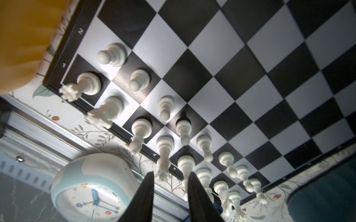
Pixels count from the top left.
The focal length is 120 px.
Is the square chessboard at (211, 48) left or right of the robot hand?
right

In the end effector frame, what up/down move lines me up with the square chessboard at (211, 48)? Round it.
8 cm up

Give me the depth of the square chessboard at (211, 48). Round it.
10 cm

